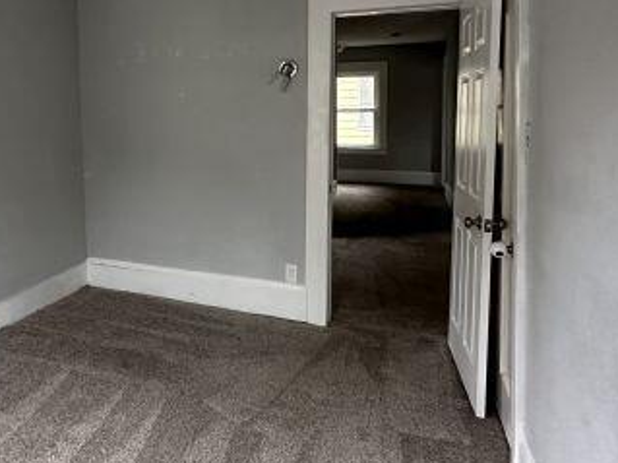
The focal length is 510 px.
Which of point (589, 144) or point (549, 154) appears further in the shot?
point (549, 154)

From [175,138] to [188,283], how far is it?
1015 millimetres

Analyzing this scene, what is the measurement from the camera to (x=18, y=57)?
2.72m

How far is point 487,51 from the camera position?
88.5 inches

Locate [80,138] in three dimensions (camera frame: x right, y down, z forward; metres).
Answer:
(-1.68, -0.67, 3.43)

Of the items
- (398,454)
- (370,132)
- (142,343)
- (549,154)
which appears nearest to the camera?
(549,154)

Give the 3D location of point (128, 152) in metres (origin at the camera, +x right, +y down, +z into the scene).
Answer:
(-1.29, -0.56, 3.43)

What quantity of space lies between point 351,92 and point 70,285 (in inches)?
260

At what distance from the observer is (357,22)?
589 centimetres

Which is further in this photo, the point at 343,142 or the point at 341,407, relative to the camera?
the point at 343,142

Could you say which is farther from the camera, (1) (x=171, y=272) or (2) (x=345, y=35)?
(2) (x=345, y=35)

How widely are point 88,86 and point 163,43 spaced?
26.6 inches

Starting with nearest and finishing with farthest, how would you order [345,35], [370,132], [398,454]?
[398,454] < [345,35] < [370,132]

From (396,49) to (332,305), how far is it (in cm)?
615

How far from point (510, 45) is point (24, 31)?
265cm

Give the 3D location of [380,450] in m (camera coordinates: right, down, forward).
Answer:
(0.24, 0.83, 2.28)

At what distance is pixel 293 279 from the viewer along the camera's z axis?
11.1 feet

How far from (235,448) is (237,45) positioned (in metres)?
2.26

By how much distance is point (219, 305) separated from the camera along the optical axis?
3.53 meters

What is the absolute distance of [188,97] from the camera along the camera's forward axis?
10.7 feet

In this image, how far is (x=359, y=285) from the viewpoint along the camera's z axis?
164 inches

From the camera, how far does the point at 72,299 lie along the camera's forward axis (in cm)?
343

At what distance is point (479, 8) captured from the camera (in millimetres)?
2380
